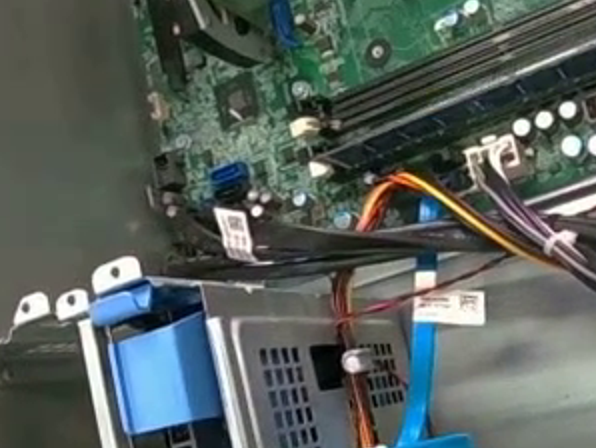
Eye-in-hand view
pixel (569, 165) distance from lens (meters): 0.31
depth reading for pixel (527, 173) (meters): 0.31
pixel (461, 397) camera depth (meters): 0.33
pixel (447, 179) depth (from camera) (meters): 0.31
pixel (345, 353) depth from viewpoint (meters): 0.28
